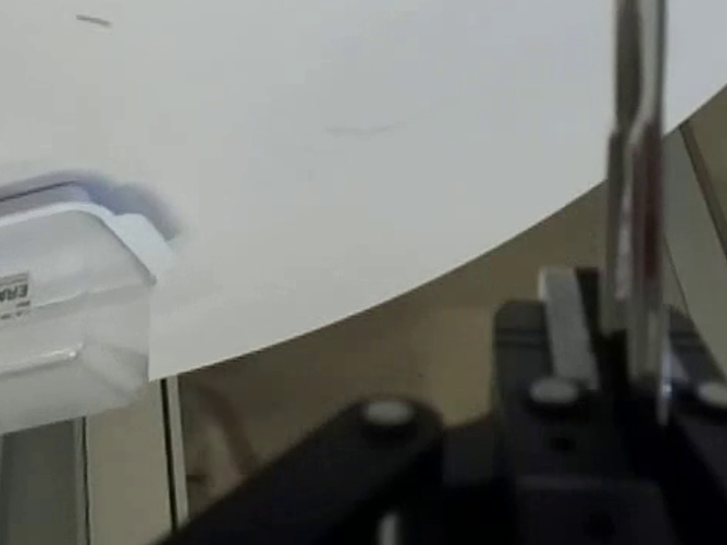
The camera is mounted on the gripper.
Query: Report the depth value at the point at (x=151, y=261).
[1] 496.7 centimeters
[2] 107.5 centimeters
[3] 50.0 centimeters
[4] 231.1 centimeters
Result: [3]
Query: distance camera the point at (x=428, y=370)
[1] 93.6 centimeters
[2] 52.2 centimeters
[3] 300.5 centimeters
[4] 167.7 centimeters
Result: [3]
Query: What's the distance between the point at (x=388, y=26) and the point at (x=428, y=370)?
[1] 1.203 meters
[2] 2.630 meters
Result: [2]
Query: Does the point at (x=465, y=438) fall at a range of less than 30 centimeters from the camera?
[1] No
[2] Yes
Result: [2]
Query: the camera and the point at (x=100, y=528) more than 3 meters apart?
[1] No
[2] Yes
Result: [1]
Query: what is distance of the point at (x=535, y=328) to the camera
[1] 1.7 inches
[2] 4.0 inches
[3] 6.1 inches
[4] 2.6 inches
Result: [3]
